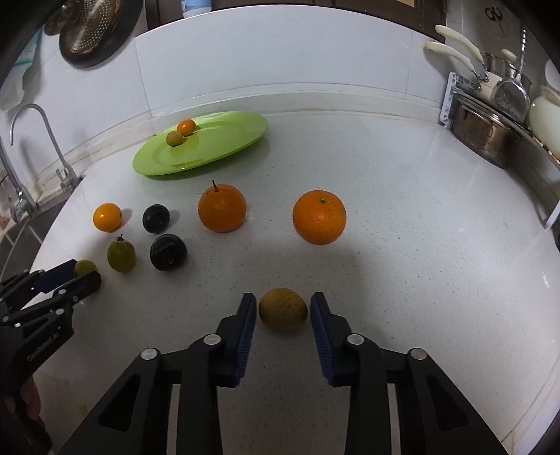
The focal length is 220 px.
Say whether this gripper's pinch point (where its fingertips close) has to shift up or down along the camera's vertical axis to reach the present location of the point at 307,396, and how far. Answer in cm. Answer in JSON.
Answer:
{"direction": "down", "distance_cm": 5.1}

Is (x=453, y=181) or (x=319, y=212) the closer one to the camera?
(x=319, y=212)

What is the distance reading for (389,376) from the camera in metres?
0.061

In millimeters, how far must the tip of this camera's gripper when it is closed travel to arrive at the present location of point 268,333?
23

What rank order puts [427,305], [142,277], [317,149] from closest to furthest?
1. [427,305]
2. [142,277]
3. [317,149]

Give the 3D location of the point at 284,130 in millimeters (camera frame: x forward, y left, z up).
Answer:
(317, -3, 178)

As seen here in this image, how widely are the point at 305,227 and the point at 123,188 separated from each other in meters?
0.274

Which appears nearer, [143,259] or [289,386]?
[289,386]

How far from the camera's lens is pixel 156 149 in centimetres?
28.9

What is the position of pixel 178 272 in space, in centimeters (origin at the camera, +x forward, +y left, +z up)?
(15.5, 8.2, -2.5)

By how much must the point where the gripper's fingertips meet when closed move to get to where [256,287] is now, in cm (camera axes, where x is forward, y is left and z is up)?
(1.6, 1.9, 0.4)

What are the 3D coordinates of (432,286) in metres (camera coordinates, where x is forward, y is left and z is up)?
(0.137, -0.117, -0.036)

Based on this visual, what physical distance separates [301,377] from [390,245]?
0.123m

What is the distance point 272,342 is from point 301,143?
260 mm

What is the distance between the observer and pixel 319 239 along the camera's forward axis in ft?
0.510

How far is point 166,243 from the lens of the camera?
0.142 metres

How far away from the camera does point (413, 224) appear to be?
0.586 feet

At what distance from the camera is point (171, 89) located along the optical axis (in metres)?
0.310

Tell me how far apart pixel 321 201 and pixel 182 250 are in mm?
108

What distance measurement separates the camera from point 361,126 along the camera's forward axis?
13.21 inches

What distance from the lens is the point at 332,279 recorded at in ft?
0.485

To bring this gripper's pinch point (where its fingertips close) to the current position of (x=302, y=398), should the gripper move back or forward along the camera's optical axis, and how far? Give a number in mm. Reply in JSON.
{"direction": "back", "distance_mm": 32}

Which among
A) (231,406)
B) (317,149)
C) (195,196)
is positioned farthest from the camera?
(317,149)

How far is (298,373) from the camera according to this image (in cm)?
10.8

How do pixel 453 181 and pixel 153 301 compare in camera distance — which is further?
pixel 453 181

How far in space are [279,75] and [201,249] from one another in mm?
378

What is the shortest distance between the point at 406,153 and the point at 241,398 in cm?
35.9
